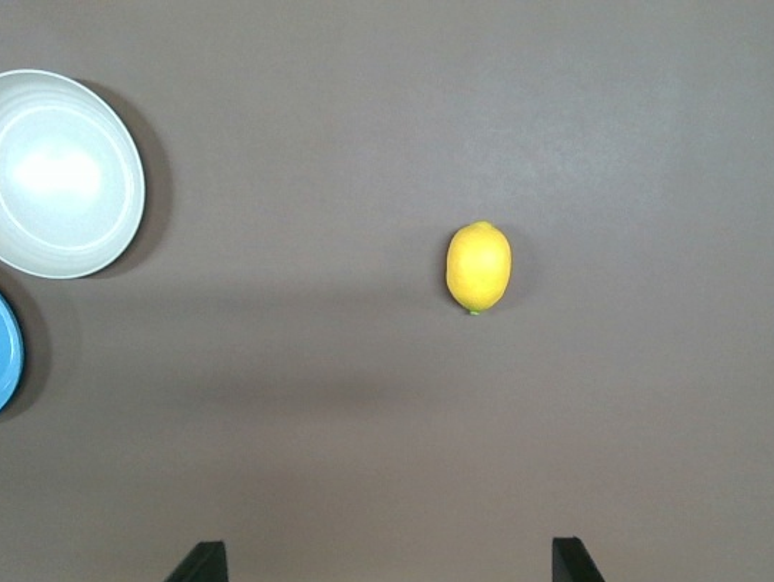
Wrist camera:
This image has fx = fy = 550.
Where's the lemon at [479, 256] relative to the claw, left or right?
right
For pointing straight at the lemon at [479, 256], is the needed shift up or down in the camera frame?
up
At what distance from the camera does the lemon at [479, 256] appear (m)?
roughly 0.517 m
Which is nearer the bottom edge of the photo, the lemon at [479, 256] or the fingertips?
the fingertips
